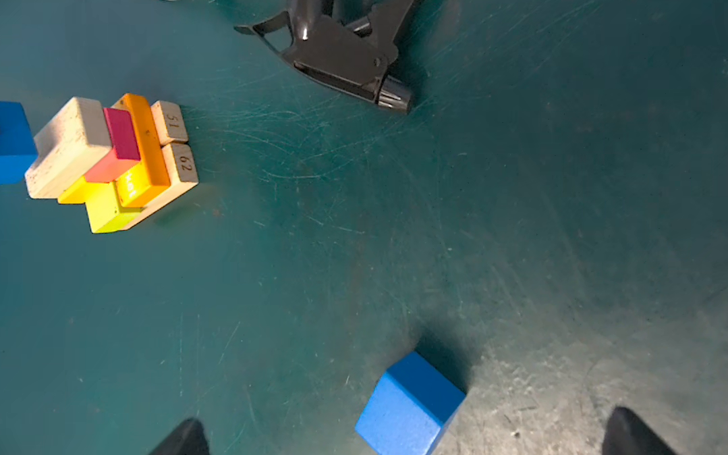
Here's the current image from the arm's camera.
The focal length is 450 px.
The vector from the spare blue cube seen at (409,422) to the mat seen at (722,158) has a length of 5.8 inches.
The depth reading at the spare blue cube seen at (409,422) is 7.3 inches.
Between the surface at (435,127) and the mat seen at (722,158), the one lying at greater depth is the surface at (435,127).
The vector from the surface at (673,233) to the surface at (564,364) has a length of 2.5 inches.
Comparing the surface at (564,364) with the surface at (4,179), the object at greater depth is the surface at (4,179).
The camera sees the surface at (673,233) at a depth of 6.3 inches.
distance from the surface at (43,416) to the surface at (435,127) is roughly 14.5 inches
